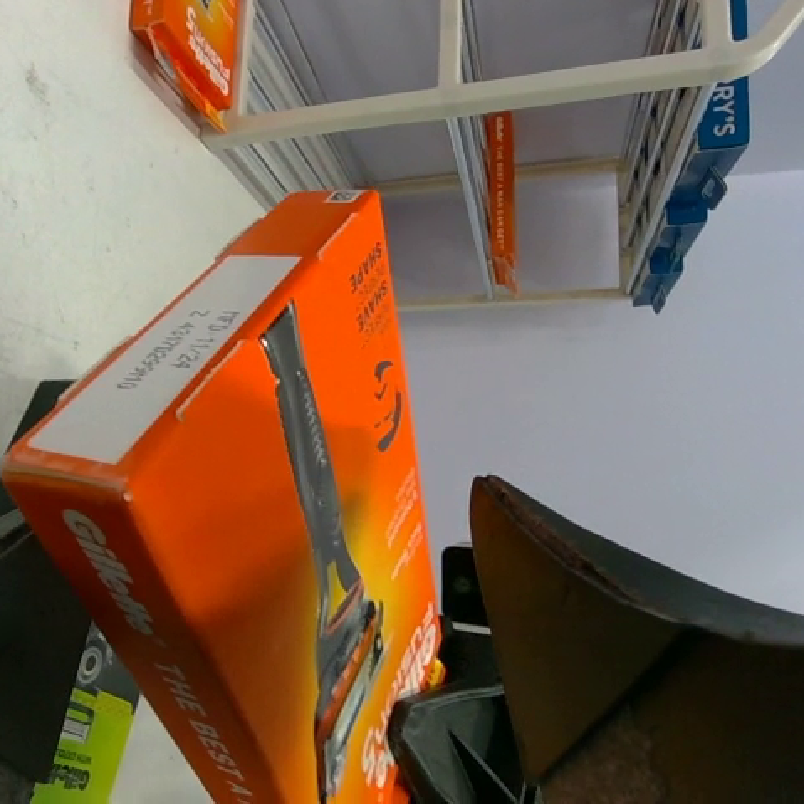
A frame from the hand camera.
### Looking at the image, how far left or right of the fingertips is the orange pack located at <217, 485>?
Estimate: 0.009 m left.

